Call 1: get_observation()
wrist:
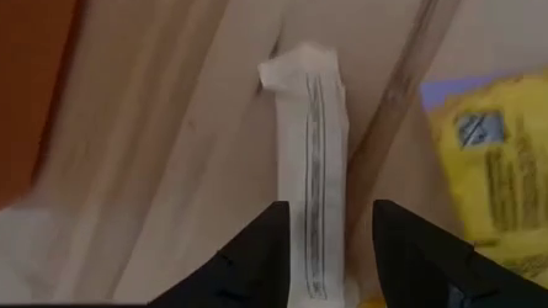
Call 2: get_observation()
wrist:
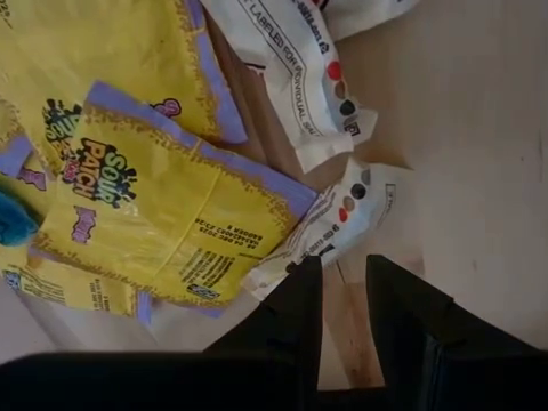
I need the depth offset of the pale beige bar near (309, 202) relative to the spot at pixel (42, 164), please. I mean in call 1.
-3.1 centimeters
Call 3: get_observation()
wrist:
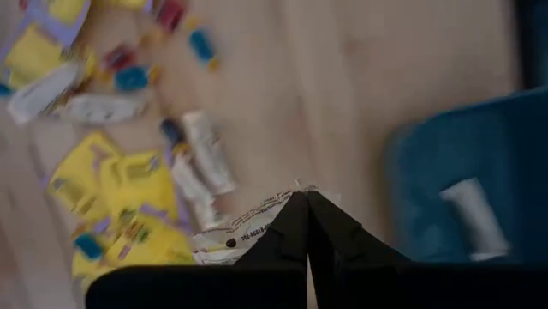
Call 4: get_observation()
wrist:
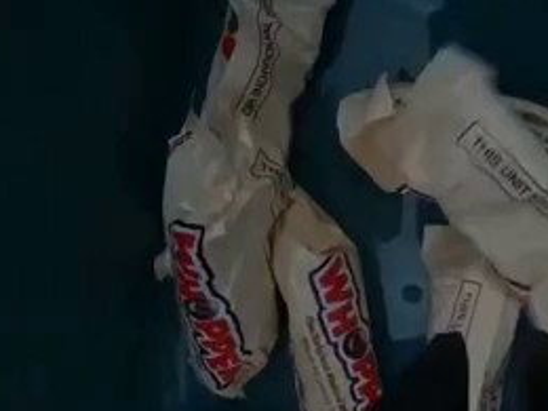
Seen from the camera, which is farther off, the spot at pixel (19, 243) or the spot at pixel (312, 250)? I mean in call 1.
The spot at pixel (19, 243)
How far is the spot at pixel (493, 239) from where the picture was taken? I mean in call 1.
10.2 centimeters
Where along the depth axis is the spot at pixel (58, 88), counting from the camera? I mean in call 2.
12.0 centimeters
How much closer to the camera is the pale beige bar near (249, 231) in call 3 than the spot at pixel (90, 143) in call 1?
3.8 centimeters
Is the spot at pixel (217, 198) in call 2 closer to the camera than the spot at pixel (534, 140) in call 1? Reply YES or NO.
NO
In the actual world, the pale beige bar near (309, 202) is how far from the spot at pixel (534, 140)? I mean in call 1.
6.6 centimeters
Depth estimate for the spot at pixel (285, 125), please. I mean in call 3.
26.9 centimeters
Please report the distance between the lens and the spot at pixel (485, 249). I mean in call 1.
10.2 centimeters
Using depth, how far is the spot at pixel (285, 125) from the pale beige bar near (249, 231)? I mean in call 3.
16.7 centimeters
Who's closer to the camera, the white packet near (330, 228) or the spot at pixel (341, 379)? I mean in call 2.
The white packet near (330, 228)
